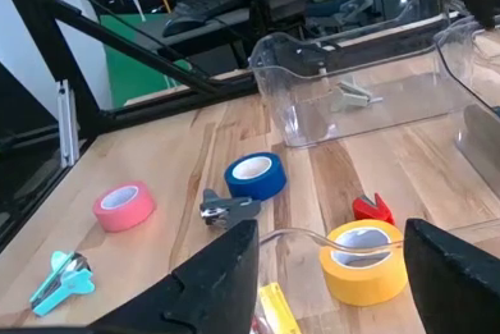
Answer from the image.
Euclidean distance to the gripper's fingertips: which is larger, that of the pink tape roll at [124, 206] or that of the yellow tape roll at [365, 278]? Name the object.
(a) the pink tape roll
(b) the yellow tape roll

a

Would getting the blue roll at [255, 174] to the yellow tape roll at [365, 278] involve moving it closer to the camera or farther from the camera?
(a) farther
(b) closer

b

Suppose the gripper extends 0.1 meters forward. Do the fingertips end up short of the point level with the teal staple remover?
(a) No
(b) Yes

b

Which is it in the photo: is the blue roll at [255, 174] to the left or to the right of the pink tape roll at [124, 206]?
(a) right
(b) left

a

Which lateral side of the teal staple remover, as seen in the photo, are the fingertips on?
(a) right
(b) left

a

To reach the teal staple remover, which vertical direction in the picture must the blue roll at [255, 174] travel?
(a) up
(b) down

b

